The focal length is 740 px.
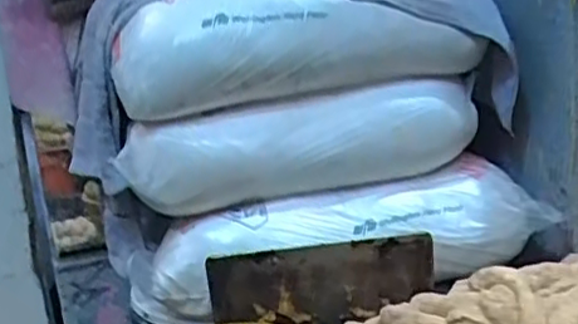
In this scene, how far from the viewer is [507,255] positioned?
117.8 centimetres

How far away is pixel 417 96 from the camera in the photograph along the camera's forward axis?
1.126 meters

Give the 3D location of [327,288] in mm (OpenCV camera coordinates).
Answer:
(58, 190, 1111)

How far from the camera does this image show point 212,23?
3.550 feet

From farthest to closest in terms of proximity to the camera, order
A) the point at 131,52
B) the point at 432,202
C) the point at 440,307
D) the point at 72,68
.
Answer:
the point at 72,68
the point at 432,202
the point at 131,52
the point at 440,307

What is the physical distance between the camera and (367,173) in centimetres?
110.2

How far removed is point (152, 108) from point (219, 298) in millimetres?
299

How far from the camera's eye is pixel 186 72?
108.2 centimetres

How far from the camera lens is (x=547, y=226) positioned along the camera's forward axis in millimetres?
1133

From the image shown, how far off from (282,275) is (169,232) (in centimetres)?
19.3

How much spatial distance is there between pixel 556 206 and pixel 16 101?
943 mm

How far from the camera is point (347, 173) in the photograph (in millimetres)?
1086

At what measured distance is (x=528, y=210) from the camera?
3.720 ft

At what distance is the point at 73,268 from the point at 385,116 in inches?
27.56

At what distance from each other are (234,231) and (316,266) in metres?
0.135

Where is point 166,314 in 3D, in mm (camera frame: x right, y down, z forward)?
(-190, 237, 1147)

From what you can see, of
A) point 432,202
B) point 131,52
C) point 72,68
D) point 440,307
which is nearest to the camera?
point 440,307

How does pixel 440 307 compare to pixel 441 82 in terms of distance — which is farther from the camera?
pixel 441 82

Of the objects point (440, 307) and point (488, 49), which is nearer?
point (440, 307)

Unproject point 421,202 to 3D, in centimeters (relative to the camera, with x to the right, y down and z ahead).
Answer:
(20.9, 6.5, 117.0)

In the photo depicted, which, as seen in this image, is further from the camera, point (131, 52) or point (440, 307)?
point (131, 52)

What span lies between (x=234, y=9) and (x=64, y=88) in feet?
1.315

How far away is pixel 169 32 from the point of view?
104.2 cm
